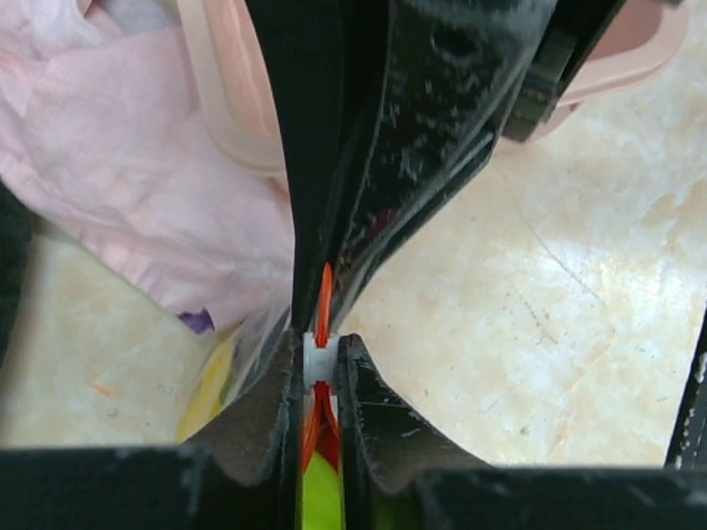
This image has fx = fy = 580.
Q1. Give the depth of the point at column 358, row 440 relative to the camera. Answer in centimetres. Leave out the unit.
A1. 8.6

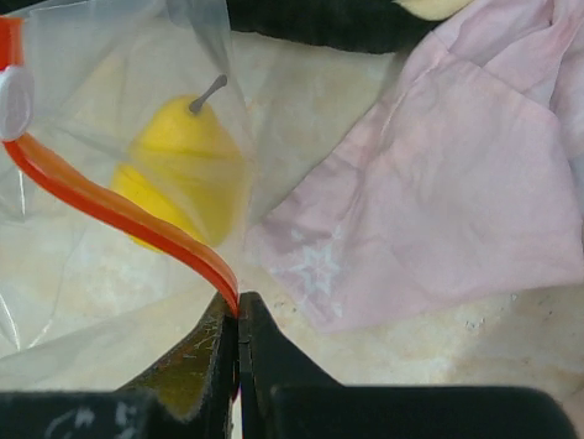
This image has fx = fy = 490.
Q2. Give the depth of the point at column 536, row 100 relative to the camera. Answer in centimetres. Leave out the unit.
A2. 29.3

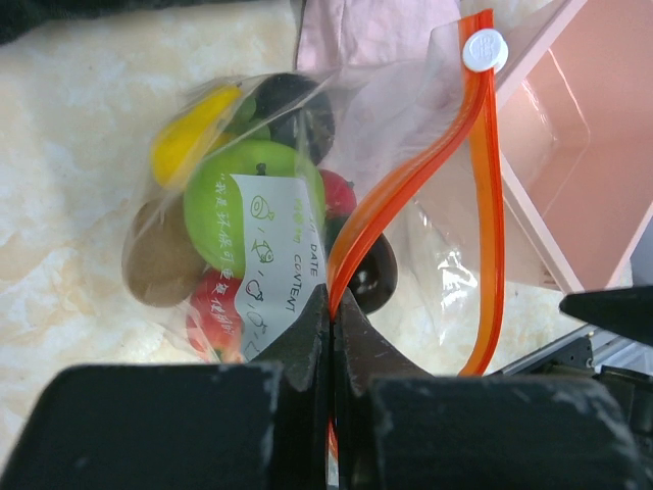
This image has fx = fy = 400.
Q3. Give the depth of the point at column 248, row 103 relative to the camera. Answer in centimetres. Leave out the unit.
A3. 24.4

